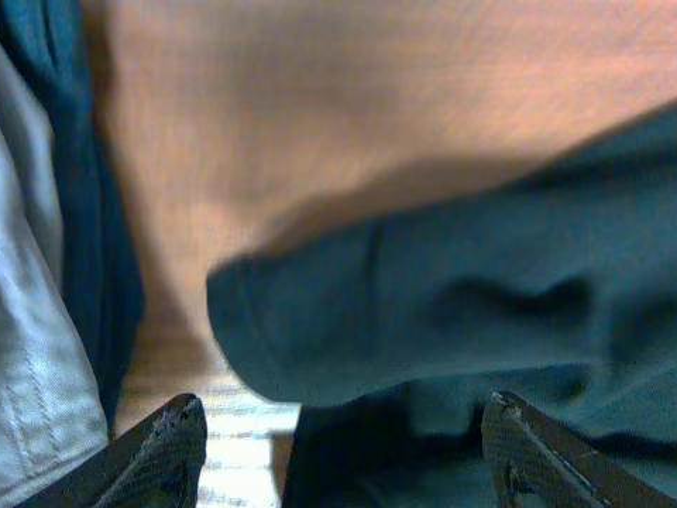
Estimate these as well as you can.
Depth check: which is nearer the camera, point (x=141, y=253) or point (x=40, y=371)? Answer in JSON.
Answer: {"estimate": "point (x=40, y=371)"}
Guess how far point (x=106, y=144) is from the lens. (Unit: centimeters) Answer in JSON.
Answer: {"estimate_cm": 19.4}
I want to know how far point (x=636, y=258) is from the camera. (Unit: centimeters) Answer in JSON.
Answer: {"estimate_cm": 19.9}
